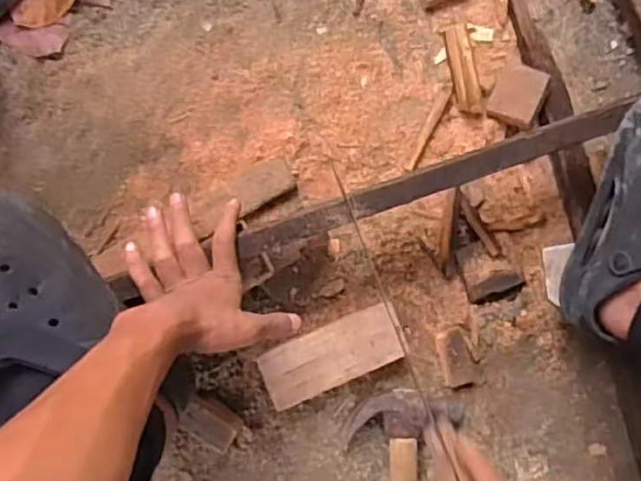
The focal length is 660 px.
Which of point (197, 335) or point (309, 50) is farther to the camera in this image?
point (309, 50)

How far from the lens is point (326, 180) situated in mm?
695

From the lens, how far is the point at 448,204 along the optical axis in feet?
2.286

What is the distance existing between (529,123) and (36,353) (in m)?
0.503

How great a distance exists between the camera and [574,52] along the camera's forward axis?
0.714m

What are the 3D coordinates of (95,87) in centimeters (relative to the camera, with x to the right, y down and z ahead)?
(-23.5, -16.0, 69.1)

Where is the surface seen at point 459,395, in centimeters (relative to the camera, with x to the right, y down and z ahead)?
(15.0, 16.7, 70.9)

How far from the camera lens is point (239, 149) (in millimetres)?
693

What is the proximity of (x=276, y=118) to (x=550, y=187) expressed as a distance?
30.4 centimetres

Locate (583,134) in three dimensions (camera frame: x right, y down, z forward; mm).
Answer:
(239, -96, 592)

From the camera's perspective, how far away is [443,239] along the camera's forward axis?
0.703 m

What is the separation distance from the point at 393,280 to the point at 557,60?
296mm

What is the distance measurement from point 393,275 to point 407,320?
0.051m

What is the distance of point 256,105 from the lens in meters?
0.696

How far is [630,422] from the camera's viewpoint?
2.335 feet

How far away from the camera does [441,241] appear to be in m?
0.703

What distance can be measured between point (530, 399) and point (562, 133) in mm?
301

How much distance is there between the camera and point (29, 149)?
0.682m

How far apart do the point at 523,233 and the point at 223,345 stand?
36.2 centimetres

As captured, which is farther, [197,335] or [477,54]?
[477,54]
